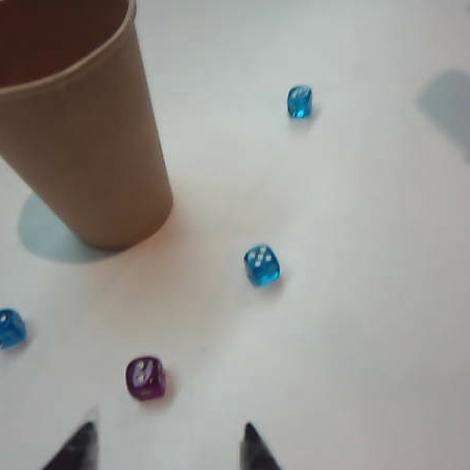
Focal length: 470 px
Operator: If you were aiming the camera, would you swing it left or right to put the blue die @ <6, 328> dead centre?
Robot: left
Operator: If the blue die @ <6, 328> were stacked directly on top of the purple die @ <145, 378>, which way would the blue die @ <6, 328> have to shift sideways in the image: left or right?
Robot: right
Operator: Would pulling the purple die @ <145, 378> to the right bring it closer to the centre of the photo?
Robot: yes
